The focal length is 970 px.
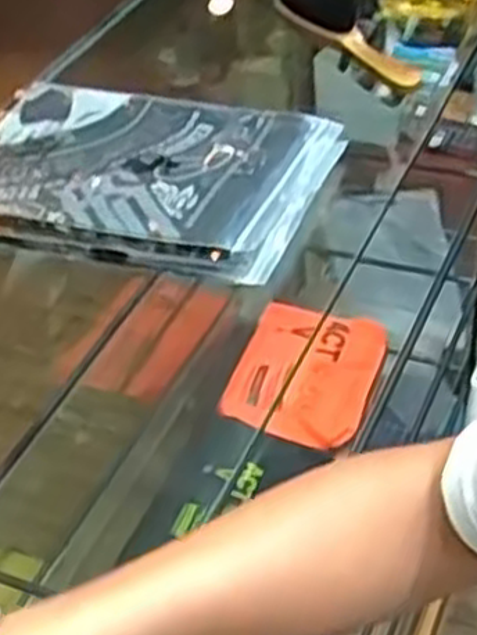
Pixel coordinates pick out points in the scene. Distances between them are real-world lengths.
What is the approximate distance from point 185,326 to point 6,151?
657 mm

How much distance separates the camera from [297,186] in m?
0.773

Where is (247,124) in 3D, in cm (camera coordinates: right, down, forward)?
(0.8, -15.7, 83.0)

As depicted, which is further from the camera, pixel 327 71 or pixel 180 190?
pixel 327 71

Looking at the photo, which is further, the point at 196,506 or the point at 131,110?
the point at 196,506

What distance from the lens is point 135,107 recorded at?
881 millimetres

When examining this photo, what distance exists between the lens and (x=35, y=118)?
894 mm

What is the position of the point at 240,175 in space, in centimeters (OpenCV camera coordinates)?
(0.2, -10.7, 77.1)

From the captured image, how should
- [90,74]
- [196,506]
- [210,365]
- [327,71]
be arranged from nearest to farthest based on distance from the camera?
[196,506] < [210,365] < [327,71] < [90,74]

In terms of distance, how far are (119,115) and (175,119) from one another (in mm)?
51

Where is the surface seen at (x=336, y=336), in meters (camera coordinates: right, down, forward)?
(0.153, 0.031, 1.520)

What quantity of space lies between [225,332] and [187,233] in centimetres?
75.4

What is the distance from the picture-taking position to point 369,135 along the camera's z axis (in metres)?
1.678

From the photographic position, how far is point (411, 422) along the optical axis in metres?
1.746

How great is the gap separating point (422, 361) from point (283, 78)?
0.521m

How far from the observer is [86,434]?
7.402 ft

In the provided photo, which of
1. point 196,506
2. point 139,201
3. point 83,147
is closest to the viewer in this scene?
point 139,201

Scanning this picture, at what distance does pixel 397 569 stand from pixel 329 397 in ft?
3.268

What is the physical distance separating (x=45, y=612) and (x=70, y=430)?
1.871 m

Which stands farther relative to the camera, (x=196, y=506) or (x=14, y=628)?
(x=196, y=506)

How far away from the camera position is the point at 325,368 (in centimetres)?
146.9

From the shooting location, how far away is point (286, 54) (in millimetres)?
1625

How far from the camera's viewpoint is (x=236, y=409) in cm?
141.8
